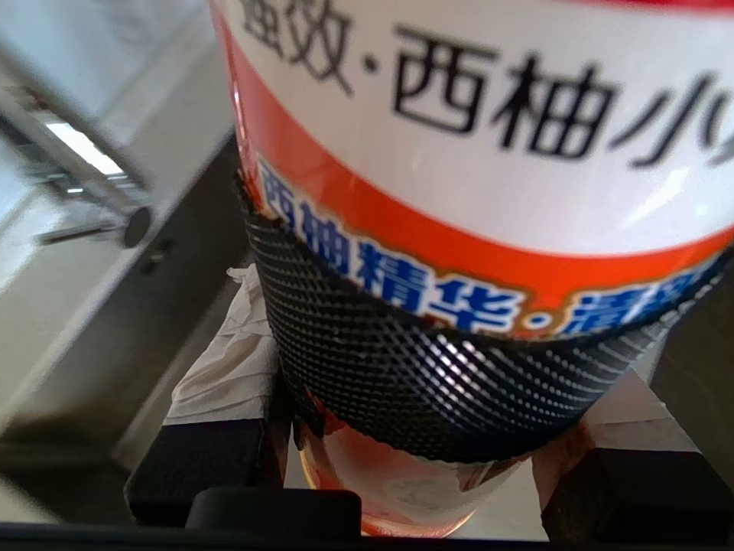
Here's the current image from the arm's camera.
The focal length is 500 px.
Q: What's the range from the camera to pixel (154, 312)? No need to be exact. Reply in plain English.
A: 60 cm.
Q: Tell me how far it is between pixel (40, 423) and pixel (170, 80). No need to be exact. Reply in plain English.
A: approx 41 cm
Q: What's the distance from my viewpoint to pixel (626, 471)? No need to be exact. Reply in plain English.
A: It's roughly 8 cm from the lens.
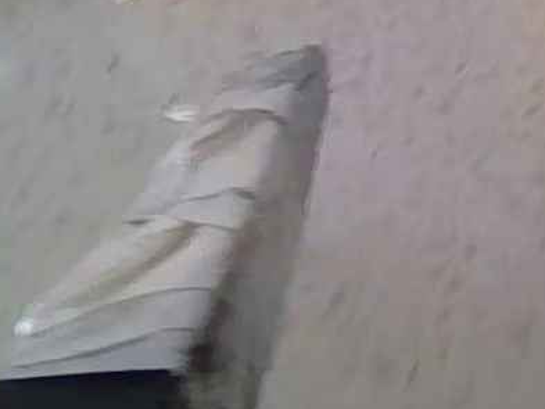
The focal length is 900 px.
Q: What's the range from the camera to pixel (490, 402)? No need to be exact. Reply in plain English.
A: 20 cm.
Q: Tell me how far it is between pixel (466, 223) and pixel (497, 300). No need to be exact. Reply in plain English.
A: approx 2 cm
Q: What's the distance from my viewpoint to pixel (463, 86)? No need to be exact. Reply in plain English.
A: It's roughly 23 cm from the lens.
